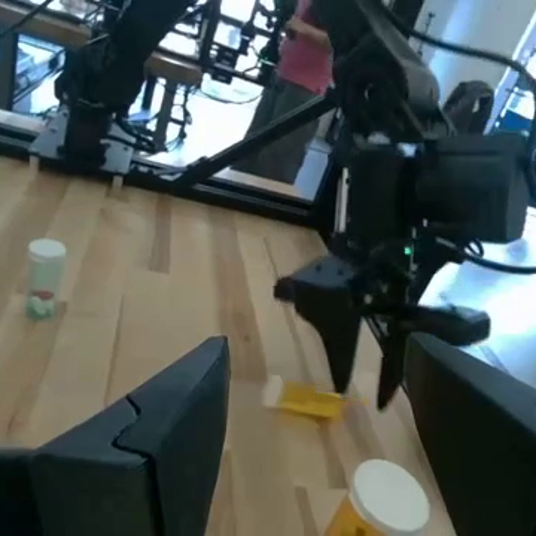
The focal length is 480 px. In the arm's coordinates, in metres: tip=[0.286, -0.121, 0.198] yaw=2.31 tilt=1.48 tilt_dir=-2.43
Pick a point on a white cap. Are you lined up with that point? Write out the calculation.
White cap: pixel (48, 250)
Spot straight below the gripper: below the image
Offset right in the image ≈ -0.149 m
Offset up in the image ≈ 0.251 m
Image right, in the arm's axes = (cos(yaw), sin(yaw)) = (cos(2.31), sin(2.31)) = (-0.674, 0.739)
Image up, in the arm's axes = (-sin(yaw), cos(yaw)) = (-0.739, -0.674)
Move = offset right × image right + offset up × image up = -0.149 × (-0.674, 0.739) + 0.251 × (-0.739, -0.674) = (-0.085, -0.279) m
Target = tip + move = (0.286, -0.121) + (-0.085, -0.279) = (0.201, -0.400) m
Distance to move = √((-0.085)² + (-0.279)²) = 0.292 m
Lined up (within 0.02 m)? 0.292 ≥ 0.02, so no
